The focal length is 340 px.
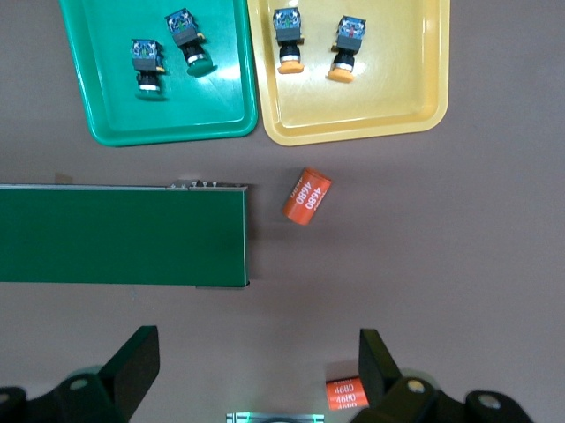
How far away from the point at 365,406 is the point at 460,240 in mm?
379

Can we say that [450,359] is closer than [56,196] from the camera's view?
No

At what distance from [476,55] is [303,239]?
1.234ft

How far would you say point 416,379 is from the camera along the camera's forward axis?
0.107m

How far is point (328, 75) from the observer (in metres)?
0.492

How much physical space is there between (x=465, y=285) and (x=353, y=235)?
221mm

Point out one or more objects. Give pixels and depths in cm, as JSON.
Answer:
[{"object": "yellow tray", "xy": [388, 115], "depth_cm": 51.5}, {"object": "green tray", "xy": [160, 123], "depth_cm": 52.3}]

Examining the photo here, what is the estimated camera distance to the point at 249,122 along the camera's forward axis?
502 mm

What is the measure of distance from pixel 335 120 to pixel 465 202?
252 millimetres

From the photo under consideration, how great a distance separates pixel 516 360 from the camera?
63.6cm

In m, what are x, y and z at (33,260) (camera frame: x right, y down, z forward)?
(-0.381, 0.072, 0.512)

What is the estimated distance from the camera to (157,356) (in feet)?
0.490

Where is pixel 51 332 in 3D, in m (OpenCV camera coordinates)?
(-0.439, 0.226, 0.636)

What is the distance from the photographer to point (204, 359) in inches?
25.50

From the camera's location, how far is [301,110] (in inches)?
20.29

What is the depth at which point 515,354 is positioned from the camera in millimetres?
631

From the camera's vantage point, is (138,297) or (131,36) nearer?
(131,36)

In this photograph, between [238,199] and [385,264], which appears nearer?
[238,199]
